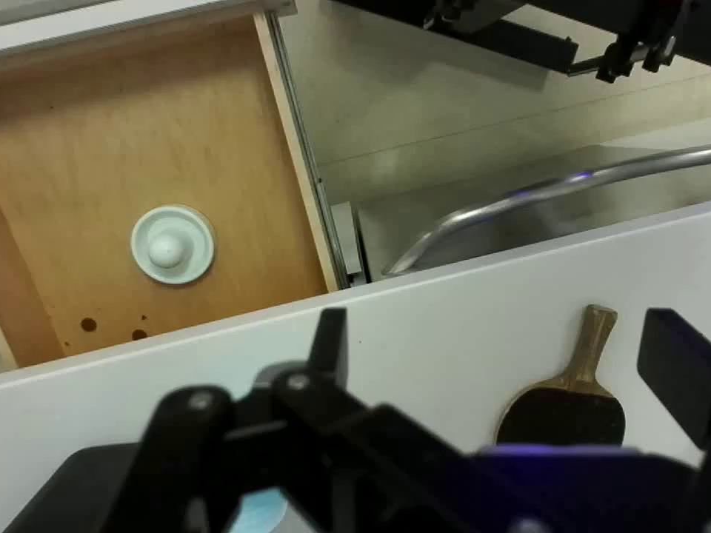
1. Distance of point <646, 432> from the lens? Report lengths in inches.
25.5
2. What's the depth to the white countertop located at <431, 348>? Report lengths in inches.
23.9
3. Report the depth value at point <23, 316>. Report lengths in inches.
27.2
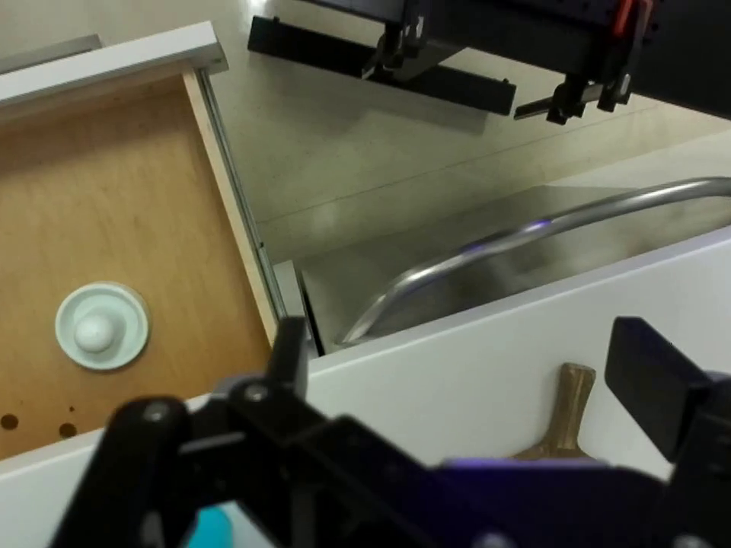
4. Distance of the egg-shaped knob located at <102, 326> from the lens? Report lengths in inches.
23.8
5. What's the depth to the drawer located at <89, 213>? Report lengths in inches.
24.5
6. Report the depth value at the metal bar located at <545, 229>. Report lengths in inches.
25.2
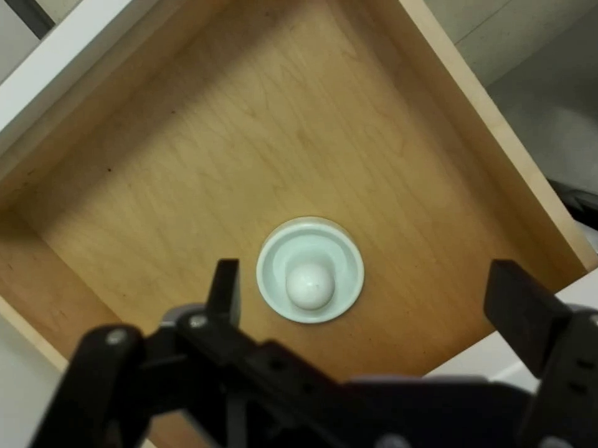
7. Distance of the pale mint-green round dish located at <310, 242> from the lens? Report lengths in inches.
16.6
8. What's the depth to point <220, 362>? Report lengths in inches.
3.7
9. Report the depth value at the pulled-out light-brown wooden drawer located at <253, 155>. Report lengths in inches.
16.3
